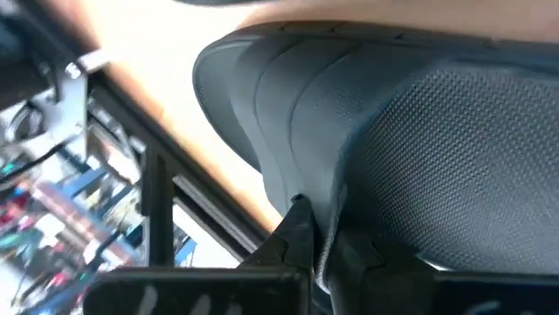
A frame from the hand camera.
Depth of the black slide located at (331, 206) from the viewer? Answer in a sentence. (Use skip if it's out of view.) The range from the camera to the black slide located at (331, 206) is 8.6 cm.
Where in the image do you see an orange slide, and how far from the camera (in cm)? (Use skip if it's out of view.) skip
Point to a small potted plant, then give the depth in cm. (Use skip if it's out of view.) skip
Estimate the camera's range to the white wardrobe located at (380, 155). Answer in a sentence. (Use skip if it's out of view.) skip
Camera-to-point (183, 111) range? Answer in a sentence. The range from the camera to point (183, 111) is 22.5 cm.
